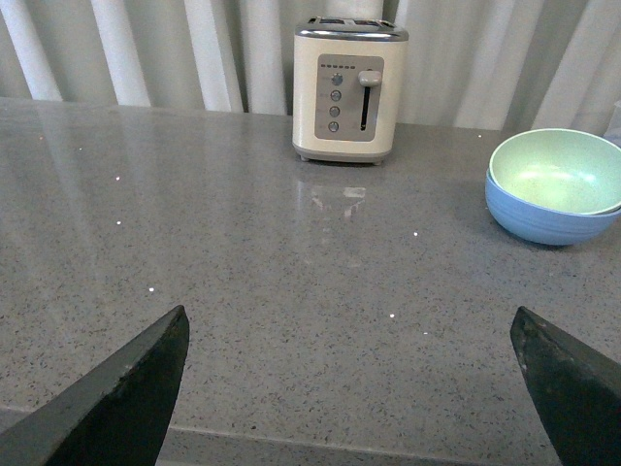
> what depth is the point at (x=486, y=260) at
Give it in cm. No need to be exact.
39 centimeters
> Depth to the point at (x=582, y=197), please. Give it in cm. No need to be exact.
42 centimeters
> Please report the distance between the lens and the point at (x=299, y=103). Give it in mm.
545 millimeters
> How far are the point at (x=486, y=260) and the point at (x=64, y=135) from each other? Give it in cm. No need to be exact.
68 centimeters
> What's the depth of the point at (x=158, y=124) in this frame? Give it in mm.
718 millimeters
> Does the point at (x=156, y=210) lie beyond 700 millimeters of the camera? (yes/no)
no
